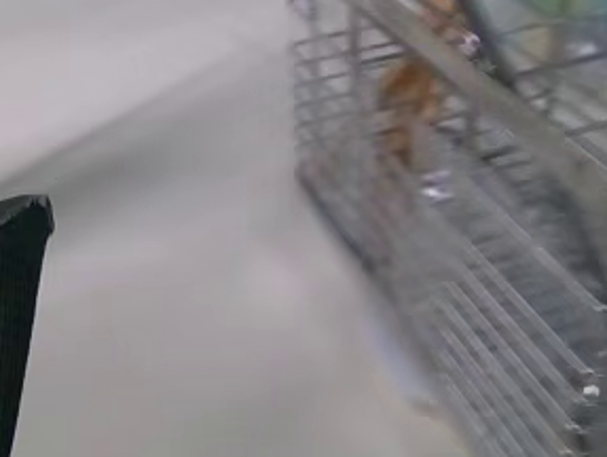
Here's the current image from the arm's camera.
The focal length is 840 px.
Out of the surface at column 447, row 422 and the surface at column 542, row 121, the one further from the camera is the surface at column 447, row 422.
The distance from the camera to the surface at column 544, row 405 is 255 millimetres.
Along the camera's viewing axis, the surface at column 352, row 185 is 354 millimetres out.
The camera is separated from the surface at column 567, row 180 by 182 millimetres.
